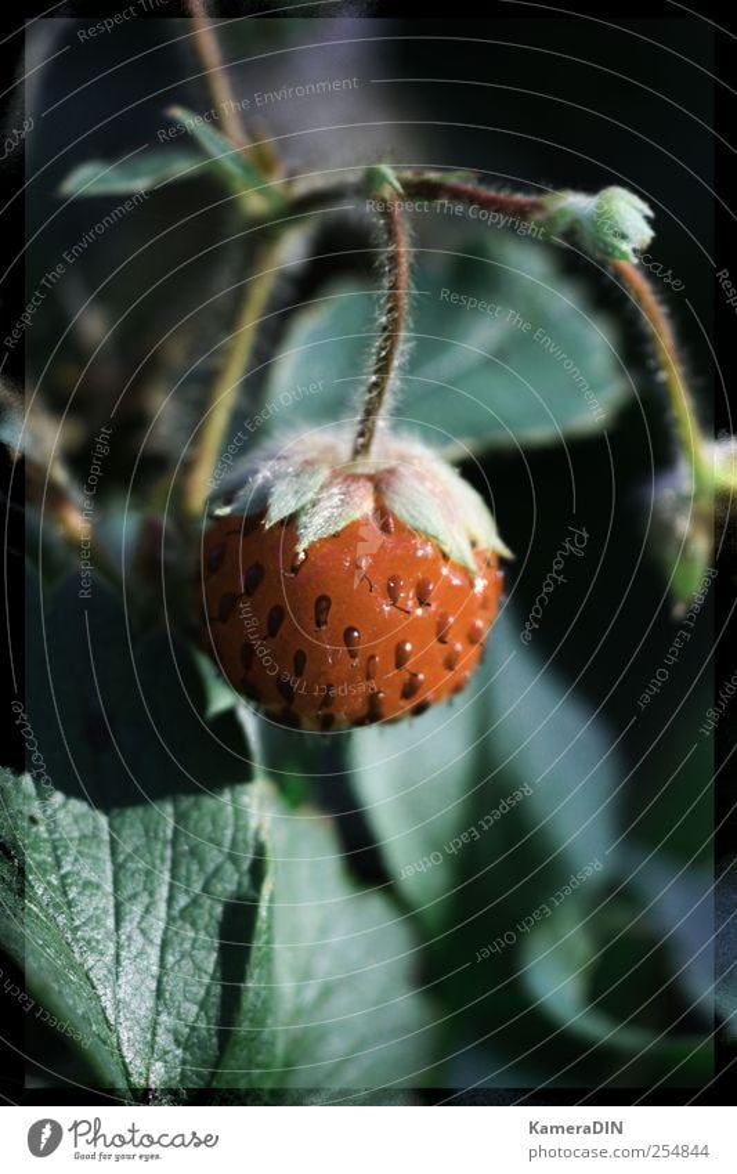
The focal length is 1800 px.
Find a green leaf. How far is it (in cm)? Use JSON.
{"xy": [466, 353], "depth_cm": 15.4}
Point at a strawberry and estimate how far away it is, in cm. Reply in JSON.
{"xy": [349, 584], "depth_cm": 11.4}
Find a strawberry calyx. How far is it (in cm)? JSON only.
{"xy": [362, 492], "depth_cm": 11.5}
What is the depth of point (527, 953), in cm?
14.2
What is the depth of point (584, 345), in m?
0.154
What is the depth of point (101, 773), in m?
0.126
